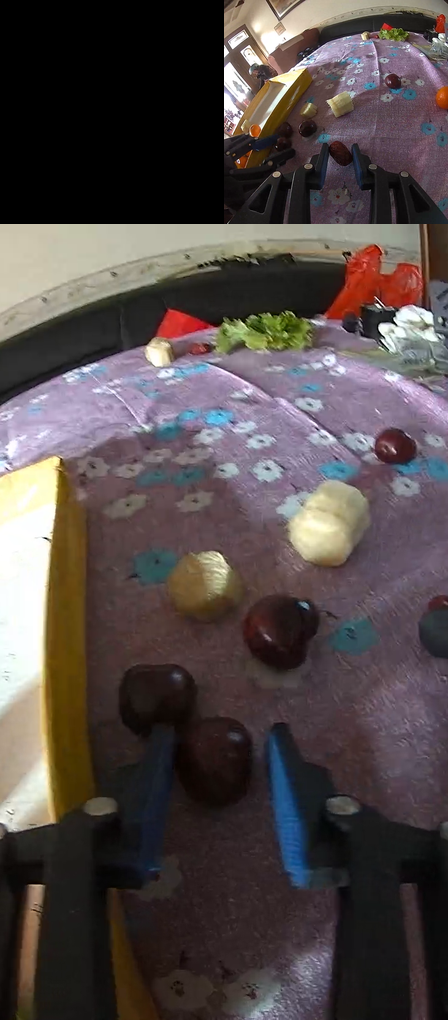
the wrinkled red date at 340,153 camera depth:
10 cm
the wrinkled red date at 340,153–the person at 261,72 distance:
237 cm
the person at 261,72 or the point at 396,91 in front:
The point at 396,91
